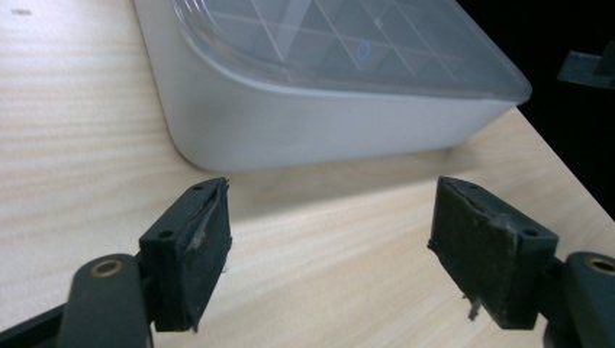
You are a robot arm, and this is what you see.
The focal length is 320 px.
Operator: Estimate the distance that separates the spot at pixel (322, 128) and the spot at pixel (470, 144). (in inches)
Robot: approximately 10.6in
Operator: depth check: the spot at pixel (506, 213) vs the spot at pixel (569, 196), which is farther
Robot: the spot at pixel (569, 196)
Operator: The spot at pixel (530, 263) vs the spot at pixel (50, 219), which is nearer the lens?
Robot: the spot at pixel (530, 263)
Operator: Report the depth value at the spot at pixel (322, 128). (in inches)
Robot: approximately 7.4in
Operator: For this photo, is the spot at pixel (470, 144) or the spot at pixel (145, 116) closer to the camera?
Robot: the spot at pixel (145, 116)
